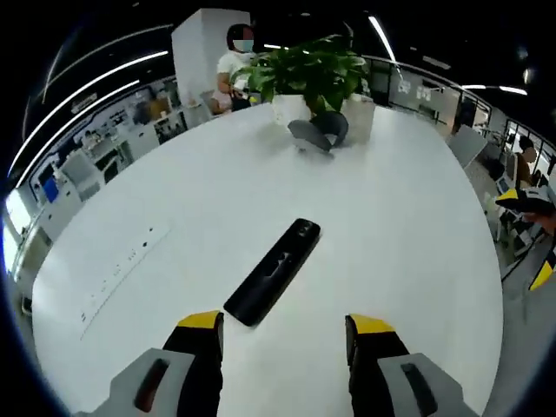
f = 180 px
How far does the camera sit from the long black plastic remote control?
18.3 centimetres.
Could you tell me whether the long black plastic remote control would fit into a gap 2 centimetres wide? True or false?
False
How long would a straight line from the potted plant at x=307, y=78 to the long black plastic remote control at x=254, y=299 be?
47.8 centimetres
What's the distance to the potted plant from the camera position?
Its depth is about 35.1 centimetres.
